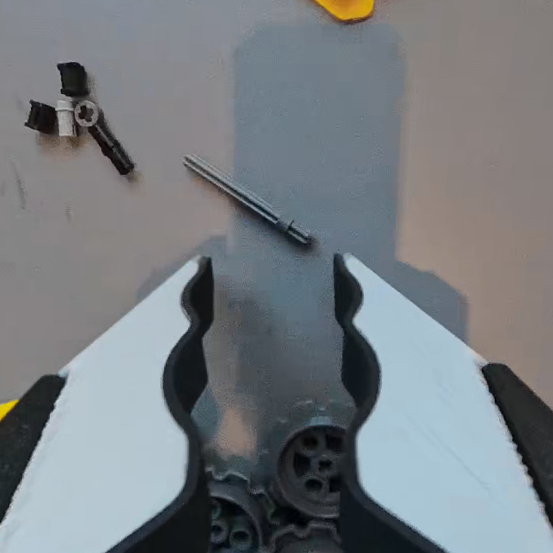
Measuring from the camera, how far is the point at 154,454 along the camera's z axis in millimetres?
76

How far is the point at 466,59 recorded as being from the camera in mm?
148

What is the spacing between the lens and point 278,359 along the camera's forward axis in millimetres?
162

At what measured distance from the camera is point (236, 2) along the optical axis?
0.504ft

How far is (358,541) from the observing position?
71 mm

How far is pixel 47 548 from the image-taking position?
0.204 feet

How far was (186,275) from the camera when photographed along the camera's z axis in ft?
0.408

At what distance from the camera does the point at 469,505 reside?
0.224 ft
